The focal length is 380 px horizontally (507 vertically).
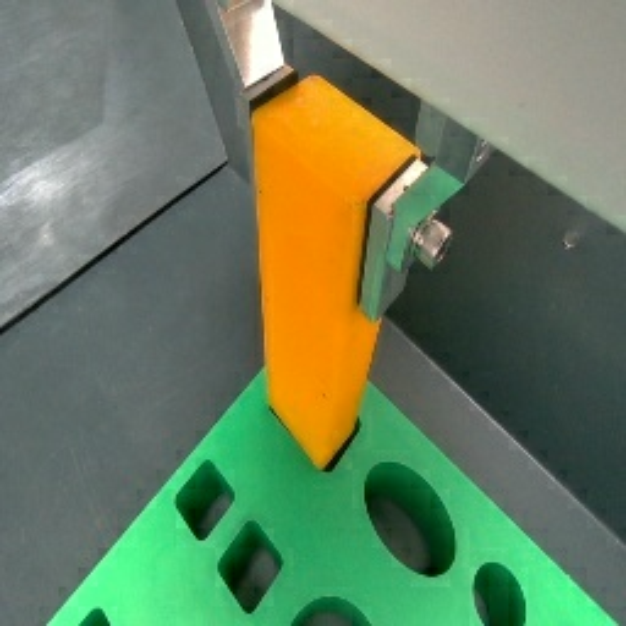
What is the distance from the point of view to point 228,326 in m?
0.337

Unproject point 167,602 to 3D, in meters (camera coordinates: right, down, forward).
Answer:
(-0.072, 0.114, 0.197)

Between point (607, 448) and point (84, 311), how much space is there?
1.365ft

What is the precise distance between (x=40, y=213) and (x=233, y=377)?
0.216 metres

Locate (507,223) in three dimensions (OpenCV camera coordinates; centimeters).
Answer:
(13.3, -4.4, 25.0)

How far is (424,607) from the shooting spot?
196mm

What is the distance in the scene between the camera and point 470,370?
29.8 cm

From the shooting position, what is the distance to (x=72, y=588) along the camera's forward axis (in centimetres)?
24.5

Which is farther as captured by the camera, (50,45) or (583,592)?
(50,45)

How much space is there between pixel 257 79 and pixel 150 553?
191mm

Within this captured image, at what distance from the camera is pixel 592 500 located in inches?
10.25

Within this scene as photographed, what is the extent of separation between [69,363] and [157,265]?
0.329 feet

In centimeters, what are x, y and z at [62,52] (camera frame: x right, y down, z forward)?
(-23.1, -18.6, 35.9)

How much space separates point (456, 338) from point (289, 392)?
15.9cm

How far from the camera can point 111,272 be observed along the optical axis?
1.203 feet

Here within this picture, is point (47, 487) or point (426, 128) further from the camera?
point (47, 487)

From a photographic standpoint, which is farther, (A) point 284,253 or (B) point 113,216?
(B) point 113,216

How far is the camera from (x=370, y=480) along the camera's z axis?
0.793 feet

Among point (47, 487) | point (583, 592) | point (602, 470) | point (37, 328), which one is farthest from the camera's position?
point (37, 328)

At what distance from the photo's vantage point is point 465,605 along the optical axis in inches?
7.72

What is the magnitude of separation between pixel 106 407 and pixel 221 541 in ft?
0.494

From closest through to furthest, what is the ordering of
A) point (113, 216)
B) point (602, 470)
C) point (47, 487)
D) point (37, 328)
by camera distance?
1. point (602, 470)
2. point (47, 487)
3. point (37, 328)
4. point (113, 216)

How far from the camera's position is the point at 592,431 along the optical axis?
0.249m
